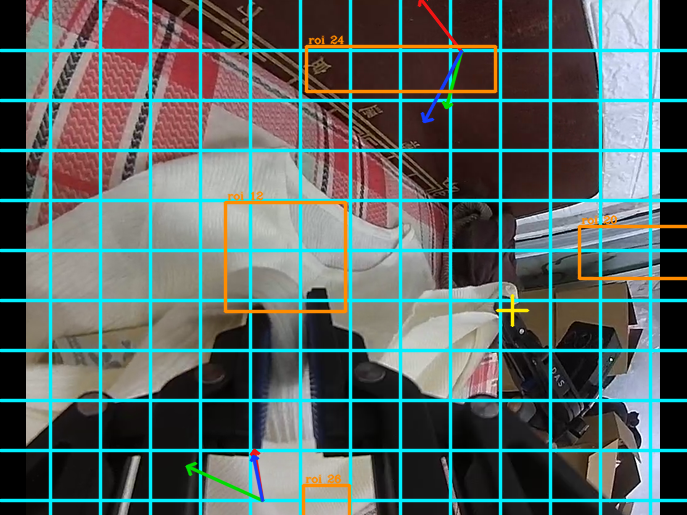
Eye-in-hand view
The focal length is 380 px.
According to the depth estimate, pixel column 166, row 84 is 187mm from the camera.
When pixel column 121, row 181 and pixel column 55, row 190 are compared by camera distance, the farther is pixel column 121, row 181.
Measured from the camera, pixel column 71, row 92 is 141mm away.
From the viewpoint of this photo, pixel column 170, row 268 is 175mm away.
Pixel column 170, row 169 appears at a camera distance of 178mm.
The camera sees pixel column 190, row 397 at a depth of 72mm.
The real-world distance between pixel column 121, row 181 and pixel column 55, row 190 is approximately 36mm.
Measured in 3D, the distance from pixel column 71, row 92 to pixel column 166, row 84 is 60mm.
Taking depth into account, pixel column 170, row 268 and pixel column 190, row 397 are 118mm apart.
